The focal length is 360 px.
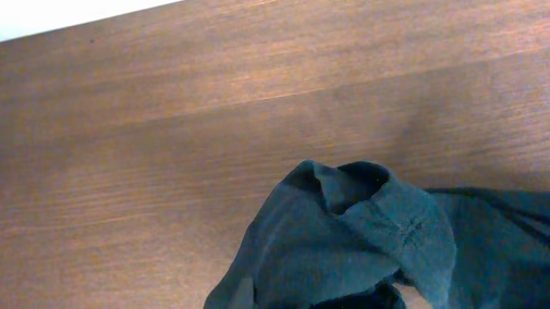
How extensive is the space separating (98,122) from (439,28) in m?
0.379

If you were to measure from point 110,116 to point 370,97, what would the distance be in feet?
0.929

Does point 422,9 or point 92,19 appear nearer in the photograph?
point 422,9

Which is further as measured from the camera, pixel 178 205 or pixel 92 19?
pixel 92 19

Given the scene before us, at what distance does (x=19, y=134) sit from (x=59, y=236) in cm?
13.9

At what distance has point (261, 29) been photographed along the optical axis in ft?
1.303

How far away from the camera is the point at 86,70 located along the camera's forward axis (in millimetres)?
416

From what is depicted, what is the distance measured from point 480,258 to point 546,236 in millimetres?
53

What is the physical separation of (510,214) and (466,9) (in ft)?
0.703

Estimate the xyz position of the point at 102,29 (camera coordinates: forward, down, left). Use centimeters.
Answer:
(42.9, -15.2, 21.0)

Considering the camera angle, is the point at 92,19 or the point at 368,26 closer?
the point at 368,26

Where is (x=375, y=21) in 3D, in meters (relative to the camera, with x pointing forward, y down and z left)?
(0.381, -0.140, -0.105)

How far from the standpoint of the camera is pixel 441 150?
33.5 centimetres

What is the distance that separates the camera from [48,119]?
405 mm

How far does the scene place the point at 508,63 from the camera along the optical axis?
34.9 centimetres

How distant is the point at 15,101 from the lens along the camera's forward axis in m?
0.419

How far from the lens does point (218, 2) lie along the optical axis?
41.5cm

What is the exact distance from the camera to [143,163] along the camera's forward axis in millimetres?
373

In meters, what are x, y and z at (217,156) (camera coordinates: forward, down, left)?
(0.364, 0.002, 0.060)

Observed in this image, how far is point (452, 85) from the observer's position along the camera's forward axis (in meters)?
0.351

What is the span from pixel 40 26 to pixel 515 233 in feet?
1.810
